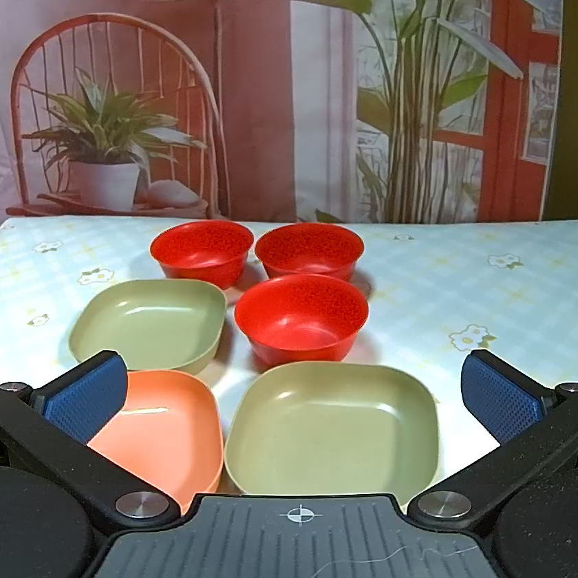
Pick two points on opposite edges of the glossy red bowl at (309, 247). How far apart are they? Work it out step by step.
Physical size ≈ 11.6 cm
Edge pixels: (254, 249), (362, 252)
Size in pixels = √((362 - 254)² + (252 - 249)²) = 108 px
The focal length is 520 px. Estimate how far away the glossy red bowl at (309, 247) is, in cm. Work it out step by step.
Depth = focal length · physical size / size in pixels = 520 · 11.6 / 108 = 55.9 cm
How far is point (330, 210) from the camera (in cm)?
79.9
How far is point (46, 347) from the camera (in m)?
0.468
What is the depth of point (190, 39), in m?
0.707
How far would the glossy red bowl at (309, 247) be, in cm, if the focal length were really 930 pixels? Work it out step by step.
Depth = focal length · physical size / size in pixels = 930 · 11.6 / 108 = 99.9 cm
